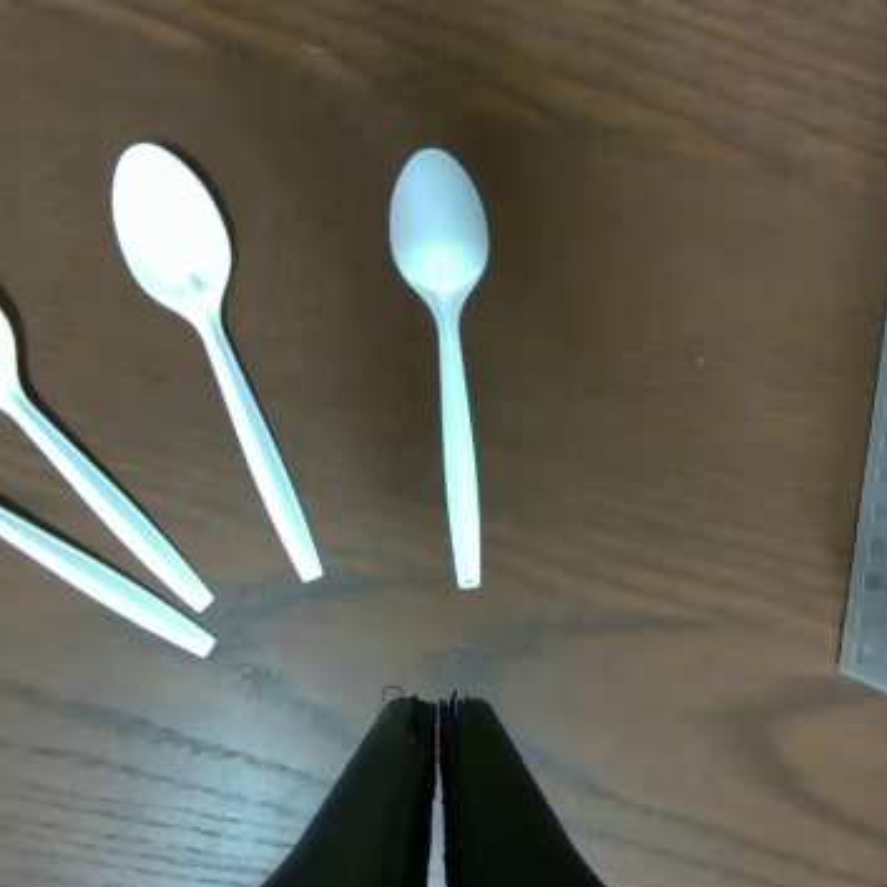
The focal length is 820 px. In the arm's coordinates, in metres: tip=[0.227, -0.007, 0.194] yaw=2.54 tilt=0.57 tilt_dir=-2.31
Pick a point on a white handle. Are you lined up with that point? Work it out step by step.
White handle: pixel (89, 576)
Going straight down, the gripper lands at: (372, 606)
Error right in the image ≈ -0.102 m
Error up in the image ≈ 0.010 m
Image right, in the arm's axes = (cos(yaw), sin(yaw)) = (cos(2.54), sin(2.54)) = (-0.824, 0.566)
Image up, in the arm's axes = (-sin(yaw), cos(yaw)) = (-0.566, -0.824)
Move = error right * image right + error up * image up = -0.102 * (-0.824, 0.566) + 0.010 * (-0.566, -0.824) = (0.078, -0.066) m
Target = tip + move = (0.227, -0.007) + (0.078, -0.066) = (0.305, -0.073) m
Distance to move = sqrt(0.078^2 + (-0.066)^2) = 0.102 m
Lined up (within 0.02 m)? 0.102 >= 0.02, so no
